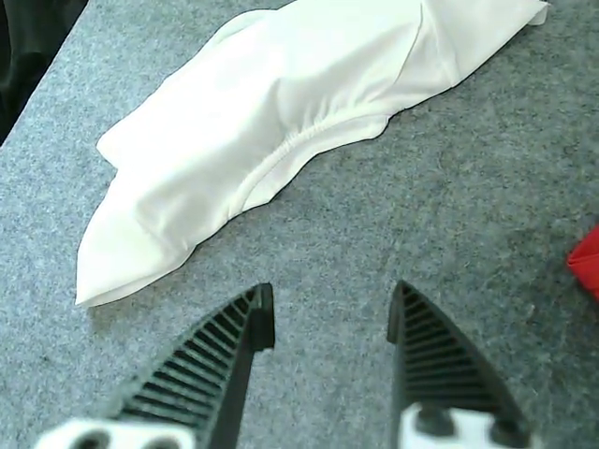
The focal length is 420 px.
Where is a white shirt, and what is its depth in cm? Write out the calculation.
Position in the image: (281, 102)
Edges: (226, 23), (314, 156)
Size in the image = sqrt((314 - 226)**2 + (156 - 23)**2) = 159 px
Actual size ~ 11.8 cm
Depth = focal length * actual size / size in the image = 420 * 11.8 / 159 = 31.2 cm
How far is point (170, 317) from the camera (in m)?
0.311
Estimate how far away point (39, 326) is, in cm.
33.2
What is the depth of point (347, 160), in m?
0.318
